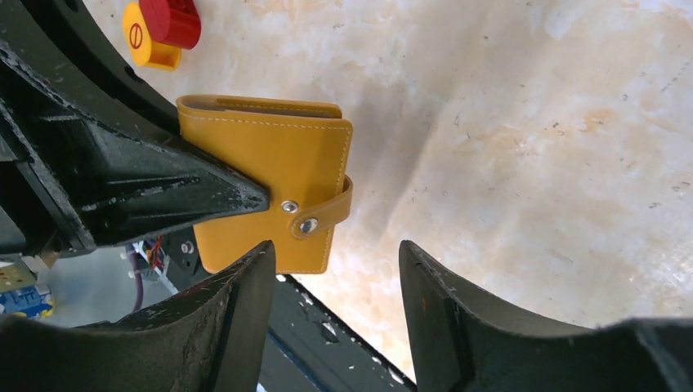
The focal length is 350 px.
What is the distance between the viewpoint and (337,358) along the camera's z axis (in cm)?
29.3

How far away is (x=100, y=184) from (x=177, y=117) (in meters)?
0.044

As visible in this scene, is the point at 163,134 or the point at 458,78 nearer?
the point at 163,134

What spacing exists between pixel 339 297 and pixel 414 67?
0.599ft

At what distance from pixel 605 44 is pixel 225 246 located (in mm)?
224

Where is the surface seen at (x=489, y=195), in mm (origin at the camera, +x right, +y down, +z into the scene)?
(87, -2, 215)

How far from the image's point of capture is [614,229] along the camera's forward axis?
0.183 meters

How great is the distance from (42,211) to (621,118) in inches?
10.58

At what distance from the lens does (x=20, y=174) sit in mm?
133

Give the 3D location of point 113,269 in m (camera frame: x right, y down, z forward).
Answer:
(-0.325, 0.098, 0.487)

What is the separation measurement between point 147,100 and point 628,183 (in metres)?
0.235

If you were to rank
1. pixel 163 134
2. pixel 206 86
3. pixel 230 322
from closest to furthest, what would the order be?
pixel 230 322 → pixel 163 134 → pixel 206 86

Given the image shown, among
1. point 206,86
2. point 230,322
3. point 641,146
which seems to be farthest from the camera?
point 206,86

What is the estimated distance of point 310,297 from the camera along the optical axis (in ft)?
0.998

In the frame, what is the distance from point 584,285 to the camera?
193mm

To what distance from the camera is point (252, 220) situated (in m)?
0.185

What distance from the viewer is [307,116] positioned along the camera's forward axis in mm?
161

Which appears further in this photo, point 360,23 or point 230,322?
point 360,23

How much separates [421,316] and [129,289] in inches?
19.16

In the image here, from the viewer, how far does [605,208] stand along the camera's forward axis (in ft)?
0.604

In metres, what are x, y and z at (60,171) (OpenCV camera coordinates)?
(-0.110, -0.010, 0.135)

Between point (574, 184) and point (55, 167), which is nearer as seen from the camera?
point (55, 167)

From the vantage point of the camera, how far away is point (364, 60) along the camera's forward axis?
0.249 metres
